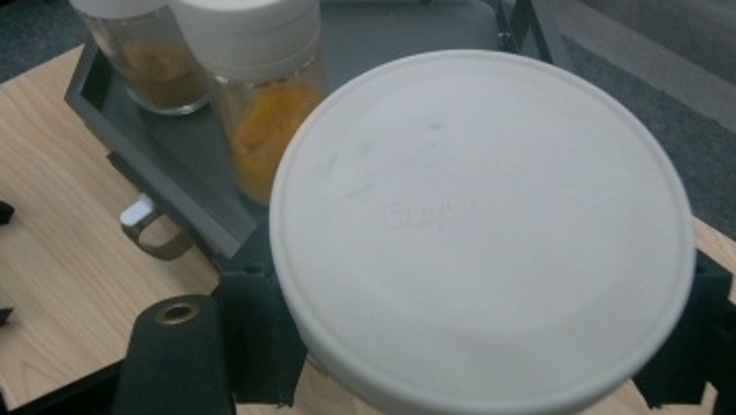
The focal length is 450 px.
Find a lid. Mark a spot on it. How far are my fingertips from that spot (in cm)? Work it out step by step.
Where the fingertips would meet: pixel (449, 219), depth ≈ 11.2 cm
Lid: pixel (482, 241), depth ≈ 7.2 cm
Forward = object depth - fingertip depth = 7.2 - 11.2 = -4.0 cm
Right of the fingertips ≈ 0.2 cm
Down from the fingertips ≈ 0.1 cm
Distance = √(forward² + right² + down²) = √((-4.0)² + 0.2² + 0.1²) = 4.0 cm
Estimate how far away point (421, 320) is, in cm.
6.5
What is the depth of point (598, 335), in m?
0.064
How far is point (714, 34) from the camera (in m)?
1.488
